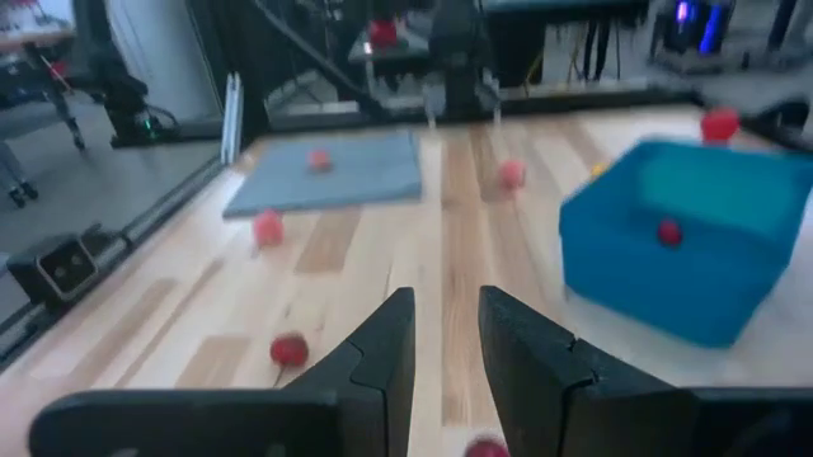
sideways and up-down TCP shift to the red cherry located at (288,344): 9 cm left, then 11 cm down
tool tip to the red cherry located at (288,344) along axis: 13 cm
